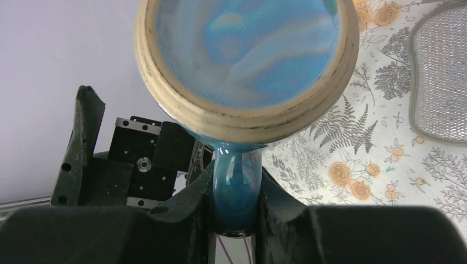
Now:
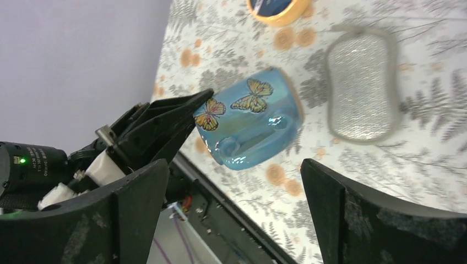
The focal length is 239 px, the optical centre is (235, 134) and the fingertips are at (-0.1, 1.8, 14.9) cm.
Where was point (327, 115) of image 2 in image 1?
[409, 108]
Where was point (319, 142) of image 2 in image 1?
[396, 140]
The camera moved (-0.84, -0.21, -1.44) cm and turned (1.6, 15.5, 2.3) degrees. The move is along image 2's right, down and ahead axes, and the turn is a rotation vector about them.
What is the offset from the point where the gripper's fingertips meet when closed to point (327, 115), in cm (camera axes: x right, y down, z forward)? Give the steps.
Same point in image 1: (409, 108)
Lens distortion: small
With the camera's turn undone = (409, 108) rotated by (-1.6, -15.5, -2.3) degrees = (323, 113)
Shift in x = 323 - 327 = -4 px, too small to triangulate
Depth by eye ≈ 35.4 cm
Right of the camera = (x - centre x) * depth / focal length = (327 - 235) * 35.4 / 239 = 13.6 cm
Down from the camera = (y - centre y) * depth / focal length = (115 - 134) * 35.4 / 239 = -2.8 cm
From the fingertips = (right, down, depth) - fingertips = (13.6, -2.8, 35.4) - (-0.1, 1.8, 14.9) = (13.7, -4.6, 20.5) cm
Between the fingers? no
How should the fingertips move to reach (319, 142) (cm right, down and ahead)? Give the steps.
Same point in image 1: (396, 140)
Lens distortion: small
With the camera's turn undone = (396, 140) rotated by (-1.6, -15.5, -2.3) degrees = (315, 141)
Shift in x = 315 - 319 = -4 px, too small to triangulate
Depth by eye ≈ 37.5 cm
Right of the camera = (x - centre x) * depth / focal length = (319 - 235) * 37.5 / 239 = 13.2 cm
Down from the camera = (y - centre y) * depth / focal length = (142 - 134) * 37.5 / 239 = 1.3 cm
From the fingertips = (right, down, depth) - fingertips = (13.2, 1.3, 37.5) - (-0.1, 1.8, 14.9) = (13.3, -0.5, 22.6) cm
Between the fingers? no
